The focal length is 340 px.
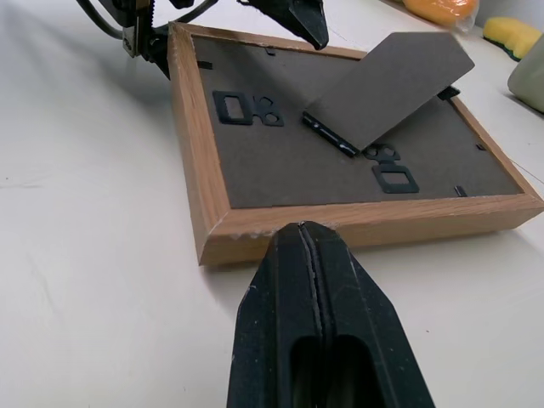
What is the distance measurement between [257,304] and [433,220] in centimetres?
12.8

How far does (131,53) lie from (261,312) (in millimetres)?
195

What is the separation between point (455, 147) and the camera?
20.9 cm

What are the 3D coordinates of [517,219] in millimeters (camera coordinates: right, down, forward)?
(147, 10, 193)

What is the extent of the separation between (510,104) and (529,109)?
0.091 ft

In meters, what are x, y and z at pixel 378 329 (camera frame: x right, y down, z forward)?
(0.020, 0.023, 0.060)

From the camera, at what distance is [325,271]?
0.068m

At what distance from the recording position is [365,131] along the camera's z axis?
7.10 inches

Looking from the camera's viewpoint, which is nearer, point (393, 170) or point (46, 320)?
point (46, 320)

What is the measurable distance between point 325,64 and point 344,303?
0.204 metres

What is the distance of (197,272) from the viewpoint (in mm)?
142

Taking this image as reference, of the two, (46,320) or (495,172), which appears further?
(495,172)

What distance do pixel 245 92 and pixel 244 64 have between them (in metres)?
0.029

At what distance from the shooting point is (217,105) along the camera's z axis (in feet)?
0.539

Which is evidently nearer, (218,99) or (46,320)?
(46,320)

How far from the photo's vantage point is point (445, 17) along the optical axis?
1.866 feet

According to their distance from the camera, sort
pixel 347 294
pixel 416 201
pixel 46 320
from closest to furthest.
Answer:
pixel 347 294
pixel 46 320
pixel 416 201

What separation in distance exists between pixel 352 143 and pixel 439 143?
7.1 cm

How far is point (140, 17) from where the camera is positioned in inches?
7.28

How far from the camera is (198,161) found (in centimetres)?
13.4

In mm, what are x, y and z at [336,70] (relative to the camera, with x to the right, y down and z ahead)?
(48, -91, 228)

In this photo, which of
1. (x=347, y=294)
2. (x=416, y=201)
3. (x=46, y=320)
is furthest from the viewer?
(x=416, y=201)

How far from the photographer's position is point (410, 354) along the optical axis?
58 millimetres
